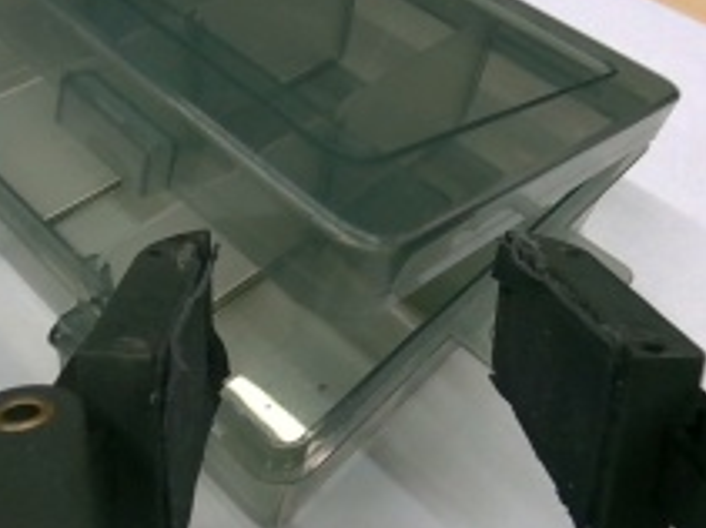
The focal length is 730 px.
**What's the distance to the spot at pixel (x=112, y=369) from the camera position, in meters?**
0.067 meters

**Could you figure out which of the spot at pixel (x=306, y=446) and the spot at pixel (x=533, y=512) is farther away?**
the spot at pixel (x=533, y=512)

**Checking: how far is the spot at pixel (x=697, y=295) from my camera right now, in meters?**
0.202 meters

**How far is the spot at pixel (x=610, y=238) from me, looking through this camera, in meters?**
0.210 meters

**Tell me the distance between the spot at pixel (x=255, y=375) and the spot at pixel (x=533, y=512). Give it in meters.**
0.065 meters

